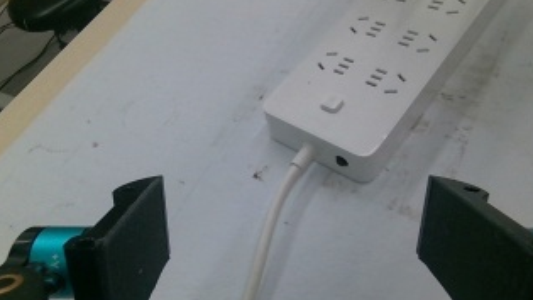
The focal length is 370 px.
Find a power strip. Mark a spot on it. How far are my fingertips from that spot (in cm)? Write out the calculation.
Where the fingertips would meet: pixel (292, 219), depth ≈ 11.4 cm
Power strip: pixel (346, 105), depth ≈ 23.7 cm
Forward = object depth - fingertip depth = 23.7 - 11.4 = 12.3 cm
Right of the fingertips ≈ 4.5 cm
Down from the fingertips ≈ -6.5 cm
Distance = √(forward² + right² + down²) = √(12.3² + 4.5² + (-6.5)²) = 14.6 cm
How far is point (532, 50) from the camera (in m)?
0.261
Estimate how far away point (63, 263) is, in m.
0.078
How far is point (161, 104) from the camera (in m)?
0.324
